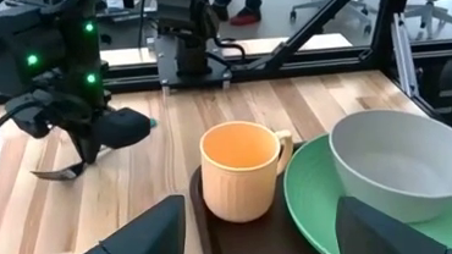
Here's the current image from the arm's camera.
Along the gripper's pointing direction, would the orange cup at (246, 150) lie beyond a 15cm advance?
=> yes
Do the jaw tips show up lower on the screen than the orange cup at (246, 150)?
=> yes
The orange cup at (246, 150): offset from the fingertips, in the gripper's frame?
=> 0.6cm to the right, then 10.6cm down, then 34.1cm forward
